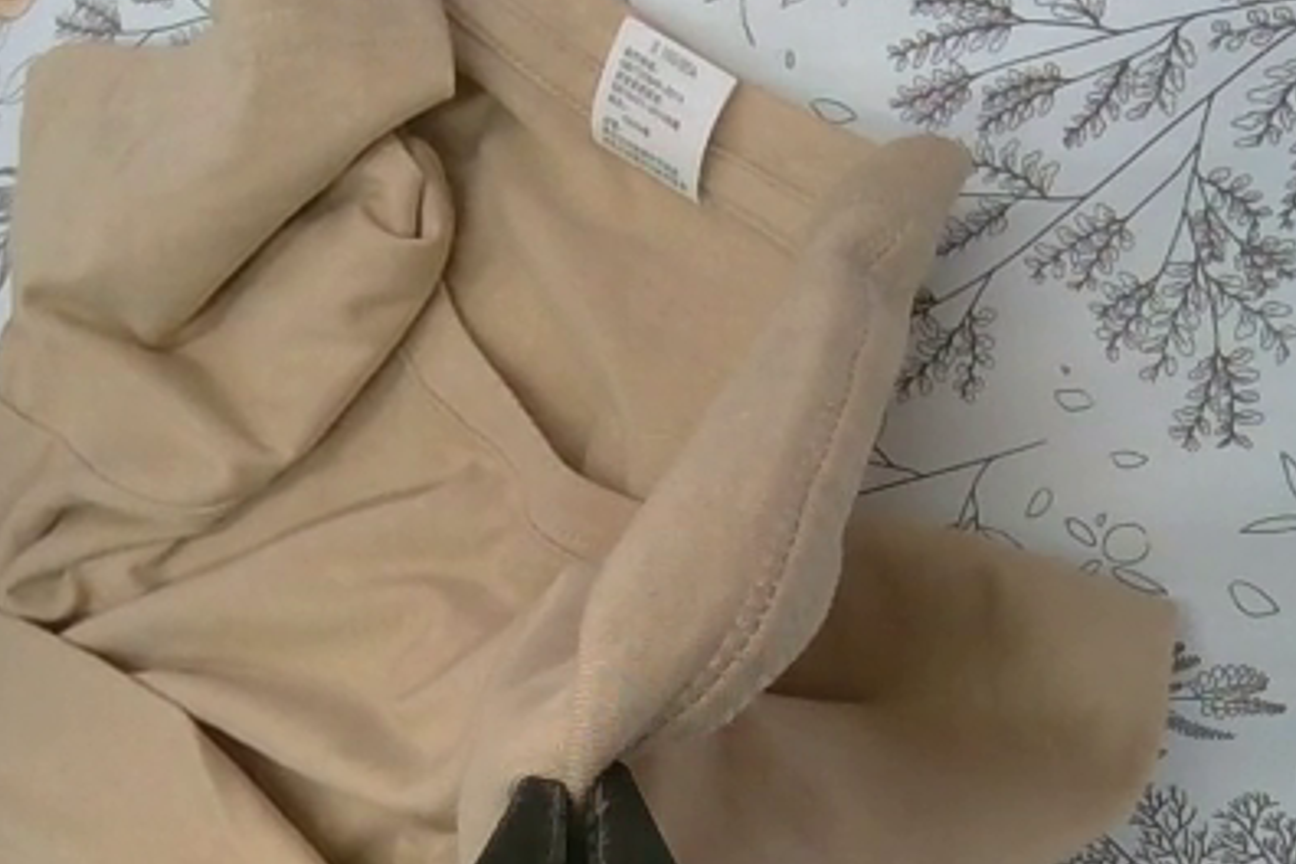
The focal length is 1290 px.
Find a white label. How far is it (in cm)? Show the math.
Pixel: (662, 99)
Edge pixels: (631, 161), (694, 54)
Apparent size = √((694 − 631)² + (161 − 54)²) = 124 px
Real size ≈ 2.4 cm
Depth = focal length × real size / apparent size = 1290 × 2.4 / 124 = 25.0 cm
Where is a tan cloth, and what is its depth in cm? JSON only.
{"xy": [407, 469], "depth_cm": 30.9}
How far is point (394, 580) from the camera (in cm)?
31.1
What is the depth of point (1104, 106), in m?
0.24
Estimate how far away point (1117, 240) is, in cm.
23.9
